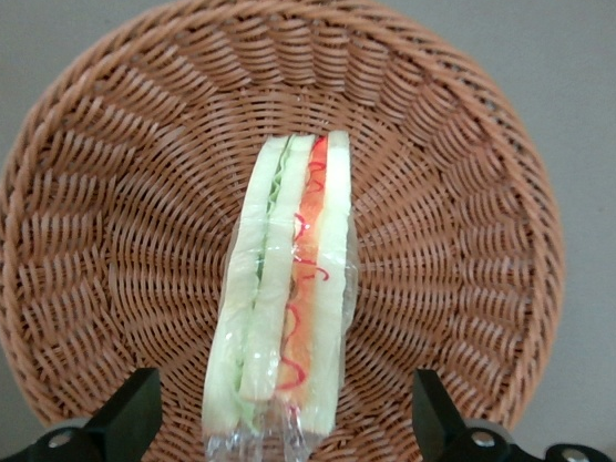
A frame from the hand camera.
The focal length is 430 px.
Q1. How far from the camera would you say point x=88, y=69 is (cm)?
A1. Close to 20.7 cm.

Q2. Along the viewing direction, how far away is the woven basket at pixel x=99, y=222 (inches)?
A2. 10.2 in.

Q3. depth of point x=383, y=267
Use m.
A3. The depth is 0.255 m.

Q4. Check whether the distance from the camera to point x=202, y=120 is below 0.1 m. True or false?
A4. false

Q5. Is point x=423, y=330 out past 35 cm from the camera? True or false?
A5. false

